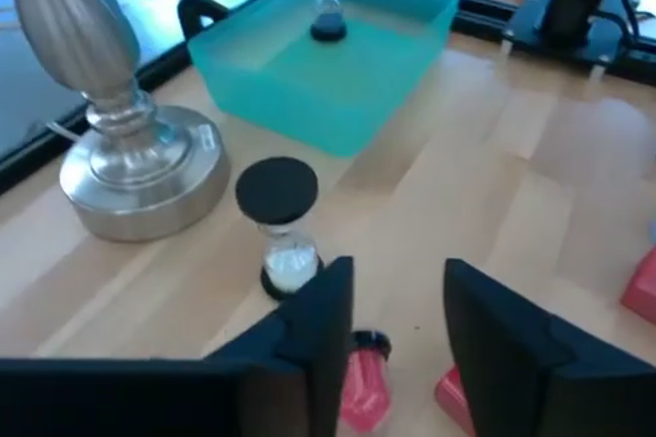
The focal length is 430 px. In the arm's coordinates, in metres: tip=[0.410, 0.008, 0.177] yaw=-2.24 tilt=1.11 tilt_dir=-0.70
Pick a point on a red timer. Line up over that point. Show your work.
Red timer: at (364, 382)
Where the gripper would land: below the picture
Gap right in the picture ~ 0.001 m
Gap up in the picture ~ 0.029 m
Picture right, in the arm's axes = (cos(yaw), sin(yaw)) = (cos(-2.24), sin(-2.24)) = (-0.620, -0.784)
Picture up, in the arm's axes = (-sin(yaw), cos(yaw)) = (0.784, -0.620)
Move = gap right * picture right + gap up * picture up = 0.001 * (-0.620, -0.784) + 0.029 * (0.784, -0.620) = (0.022, -0.019) m
Target = tip + move = (0.410, 0.008) + (0.022, -0.019) = (0.432, -0.011) m
Length of the move = sqrt(0.022**2 + (-0.019)**2) = 0.029 m
Lined up already (within 0.02 m)? 0.029 >= 0.02, so no
